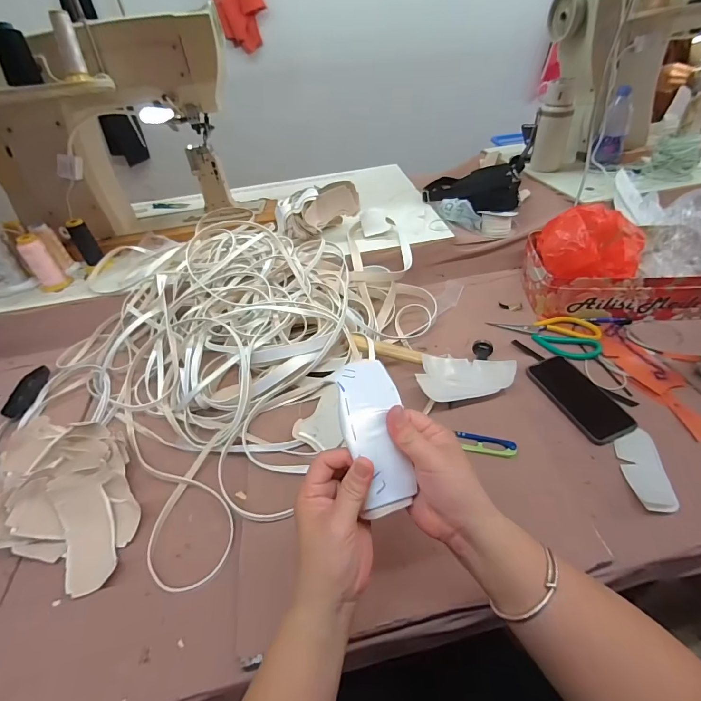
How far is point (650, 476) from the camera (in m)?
0.49
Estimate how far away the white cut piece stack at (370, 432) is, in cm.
33.3
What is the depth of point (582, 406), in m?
0.59
